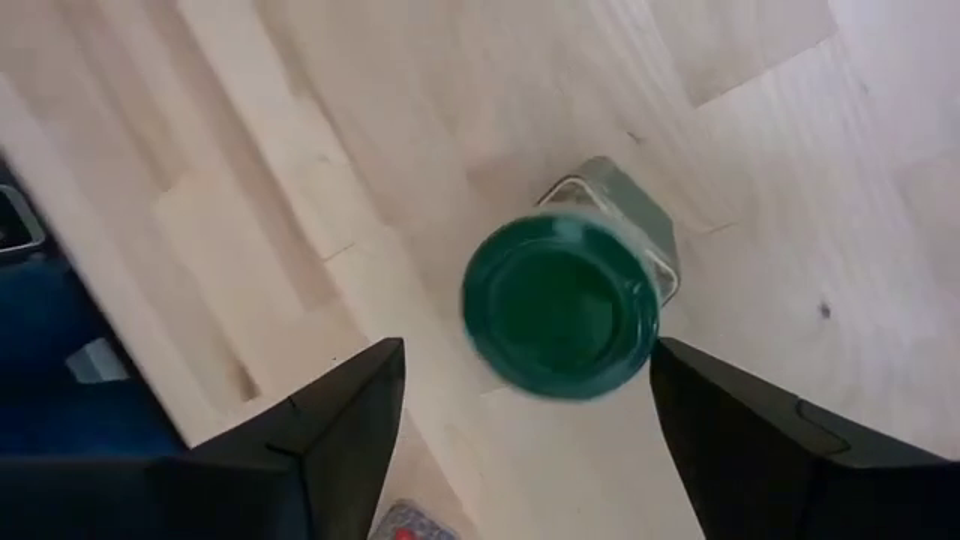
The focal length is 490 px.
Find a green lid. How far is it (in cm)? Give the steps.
Pixel: (561, 305)
Opposite edges: (490, 237), (629, 375)
Size in pixels = √((629 − 490)² + (375 − 237)²) = 196 px
Physical size ≈ 4.3 cm
Depth = focal length × physical size ÷ size in pixels = 490 × 4.3 ÷ 196 = 10.8 cm
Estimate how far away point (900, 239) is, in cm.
16.9
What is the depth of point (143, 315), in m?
0.315
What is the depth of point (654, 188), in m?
0.191
